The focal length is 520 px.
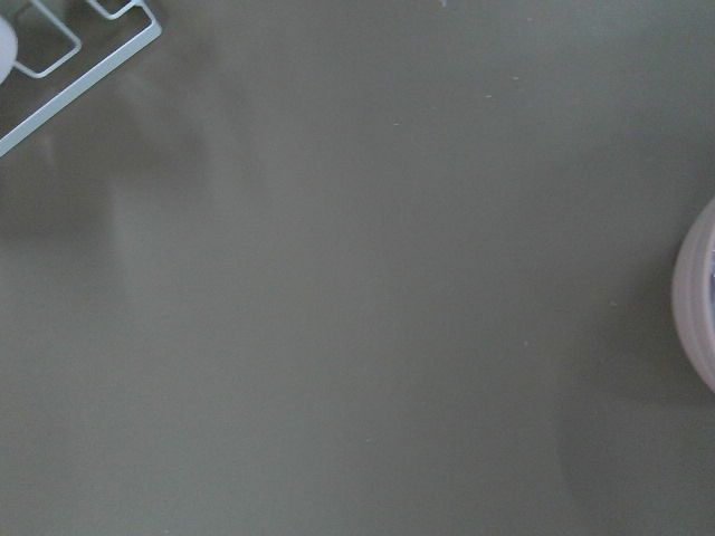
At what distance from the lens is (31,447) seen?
1.261 ft

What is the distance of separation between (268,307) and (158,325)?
84 mm

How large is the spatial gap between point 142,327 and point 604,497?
36.1 centimetres

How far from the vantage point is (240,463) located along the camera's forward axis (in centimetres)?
38.0

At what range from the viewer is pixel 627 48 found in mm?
403

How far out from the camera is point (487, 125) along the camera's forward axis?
1.311ft

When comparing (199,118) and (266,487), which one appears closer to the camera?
(266,487)

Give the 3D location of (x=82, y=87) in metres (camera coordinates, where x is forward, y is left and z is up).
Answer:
(0.407, 0.217, 0.144)

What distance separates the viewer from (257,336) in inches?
15.30

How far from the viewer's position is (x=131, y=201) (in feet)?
1.31

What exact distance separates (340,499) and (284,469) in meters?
0.05

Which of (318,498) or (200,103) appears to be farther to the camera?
(200,103)

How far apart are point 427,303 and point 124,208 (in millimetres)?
243

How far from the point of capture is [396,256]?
15.43 inches

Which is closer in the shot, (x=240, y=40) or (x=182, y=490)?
(x=182, y=490)

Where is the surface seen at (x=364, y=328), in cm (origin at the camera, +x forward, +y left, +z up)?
(38.7, -0.5, -4.3)

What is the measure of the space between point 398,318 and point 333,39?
0.22 m

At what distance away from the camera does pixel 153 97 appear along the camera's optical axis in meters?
0.41

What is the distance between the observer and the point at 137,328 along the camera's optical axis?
0.39 m

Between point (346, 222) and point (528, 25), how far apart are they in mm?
211

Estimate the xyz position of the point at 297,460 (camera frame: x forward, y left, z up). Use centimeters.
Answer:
(38.0, 4.4, -13.9)
